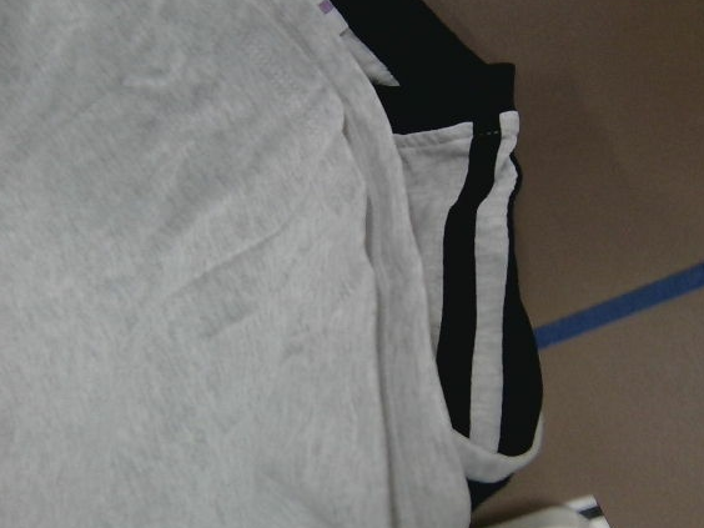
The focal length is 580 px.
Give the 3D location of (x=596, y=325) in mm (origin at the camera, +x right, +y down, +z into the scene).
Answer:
(104, 26, 246)

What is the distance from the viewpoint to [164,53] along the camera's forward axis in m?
0.26

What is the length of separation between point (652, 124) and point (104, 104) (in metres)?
0.24

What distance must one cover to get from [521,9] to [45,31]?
0.21 meters

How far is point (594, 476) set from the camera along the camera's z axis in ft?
0.85

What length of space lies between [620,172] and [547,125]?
0.04 meters

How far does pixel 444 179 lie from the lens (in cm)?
24.6

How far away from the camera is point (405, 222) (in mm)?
248

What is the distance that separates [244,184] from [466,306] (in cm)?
11.0

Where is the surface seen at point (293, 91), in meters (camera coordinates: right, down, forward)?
(-0.025, -0.074, 0.248)

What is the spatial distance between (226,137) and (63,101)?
3.29 inches

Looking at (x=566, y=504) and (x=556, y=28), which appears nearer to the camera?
(x=556, y=28)

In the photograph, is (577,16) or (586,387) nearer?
(577,16)

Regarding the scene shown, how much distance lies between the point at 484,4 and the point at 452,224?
90mm

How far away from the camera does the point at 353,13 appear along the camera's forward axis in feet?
0.79

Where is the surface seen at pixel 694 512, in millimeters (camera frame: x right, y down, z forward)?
(152, 110, 255)

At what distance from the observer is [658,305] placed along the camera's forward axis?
24.0 cm

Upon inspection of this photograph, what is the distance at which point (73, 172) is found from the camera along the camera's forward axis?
26.9cm

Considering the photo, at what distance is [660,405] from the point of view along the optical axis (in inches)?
9.77

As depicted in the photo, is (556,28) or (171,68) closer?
(556,28)

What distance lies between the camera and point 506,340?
249 millimetres
